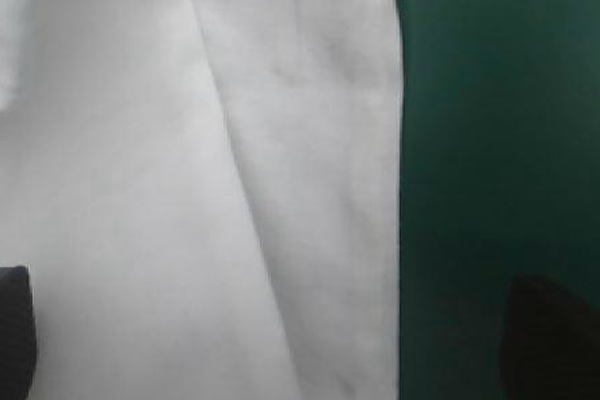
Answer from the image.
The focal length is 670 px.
| the cloth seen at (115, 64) left-right offset from the gripper axis | 34 mm to the left |
| tool tip to the cloth along axis | 44 mm |
| the cloth offset above or below gripper aim (wrist camera) | 36 mm up |
